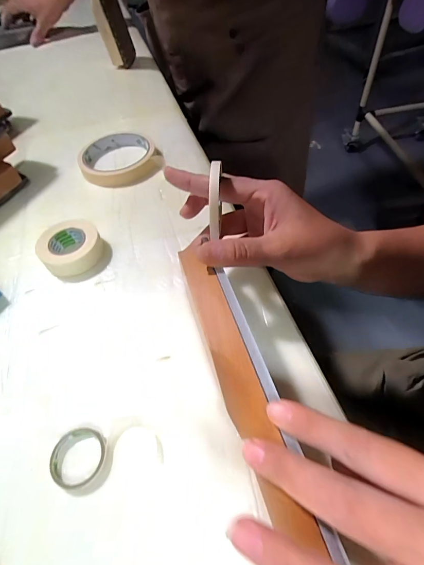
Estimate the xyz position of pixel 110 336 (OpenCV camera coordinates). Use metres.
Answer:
(-0.082, 0.043, 0.265)

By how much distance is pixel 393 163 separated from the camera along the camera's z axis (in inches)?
60.67

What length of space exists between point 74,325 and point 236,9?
52.8cm

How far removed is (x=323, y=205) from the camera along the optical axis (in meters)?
1.58

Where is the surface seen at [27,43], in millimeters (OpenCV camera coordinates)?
(-386, -498, 692)

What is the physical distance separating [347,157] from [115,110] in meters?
1.41

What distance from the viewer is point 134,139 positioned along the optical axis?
424 millimetres

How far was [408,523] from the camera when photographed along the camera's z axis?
121 millimetres

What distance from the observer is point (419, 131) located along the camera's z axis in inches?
58.33

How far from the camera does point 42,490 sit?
20.4 cm

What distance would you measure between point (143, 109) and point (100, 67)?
0.594 feet

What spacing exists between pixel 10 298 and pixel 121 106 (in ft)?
1.11

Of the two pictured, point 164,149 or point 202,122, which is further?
point 202,122

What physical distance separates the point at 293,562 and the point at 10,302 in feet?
0.93

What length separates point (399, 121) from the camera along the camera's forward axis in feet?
5.13

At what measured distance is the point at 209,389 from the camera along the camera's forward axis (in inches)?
9.29

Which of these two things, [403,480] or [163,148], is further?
[163,148]

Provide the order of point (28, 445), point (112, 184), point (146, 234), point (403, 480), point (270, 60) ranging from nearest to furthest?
point (403, 480)
point (28, 445)
point (146, 234)
point (112, 184)
point (270, 60)

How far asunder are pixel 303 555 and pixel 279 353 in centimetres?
14.1

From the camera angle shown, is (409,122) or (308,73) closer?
(308,73)

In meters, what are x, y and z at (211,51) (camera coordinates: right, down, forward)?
(-0.001, -0.376, 0.539)

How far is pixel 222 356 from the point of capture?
0.19m

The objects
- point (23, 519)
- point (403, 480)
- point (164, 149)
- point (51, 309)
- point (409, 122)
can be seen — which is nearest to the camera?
point (403, 480)
